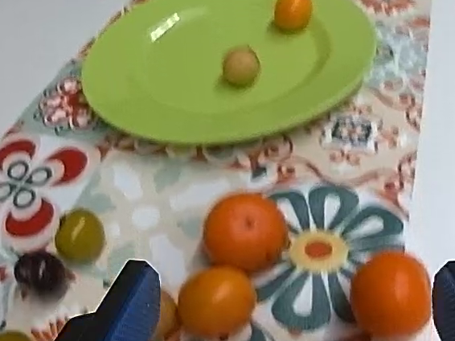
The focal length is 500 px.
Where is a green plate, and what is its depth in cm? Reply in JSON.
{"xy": [170, 79], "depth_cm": 35.3}
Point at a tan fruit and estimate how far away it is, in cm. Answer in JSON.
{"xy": [242, 67], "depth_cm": 33.0}
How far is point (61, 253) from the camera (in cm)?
23.1
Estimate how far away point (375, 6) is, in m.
0.426
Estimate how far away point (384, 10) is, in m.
0.423
